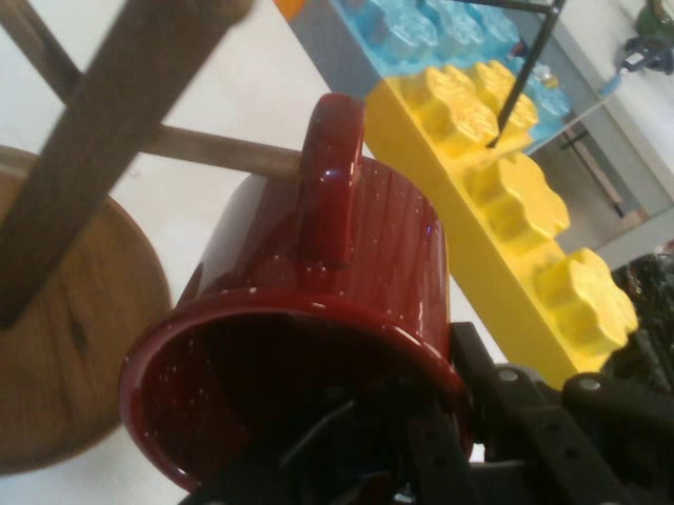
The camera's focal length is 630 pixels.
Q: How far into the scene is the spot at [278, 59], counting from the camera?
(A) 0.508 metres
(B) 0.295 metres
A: (A) 0.508 metres
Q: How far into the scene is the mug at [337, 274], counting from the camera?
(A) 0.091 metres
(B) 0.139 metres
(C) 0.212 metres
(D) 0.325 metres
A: (B) 0.139 metres
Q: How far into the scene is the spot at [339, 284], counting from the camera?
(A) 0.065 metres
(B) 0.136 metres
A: (B) 0.136 metres
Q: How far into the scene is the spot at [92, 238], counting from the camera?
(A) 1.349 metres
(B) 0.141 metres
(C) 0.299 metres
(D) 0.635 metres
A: (C) 0.299 metres
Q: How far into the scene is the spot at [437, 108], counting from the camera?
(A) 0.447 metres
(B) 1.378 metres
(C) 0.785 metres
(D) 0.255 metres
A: (C) 0.785 metres
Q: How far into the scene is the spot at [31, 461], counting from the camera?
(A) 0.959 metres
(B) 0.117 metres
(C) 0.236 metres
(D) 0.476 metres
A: (C) 0.236 metres
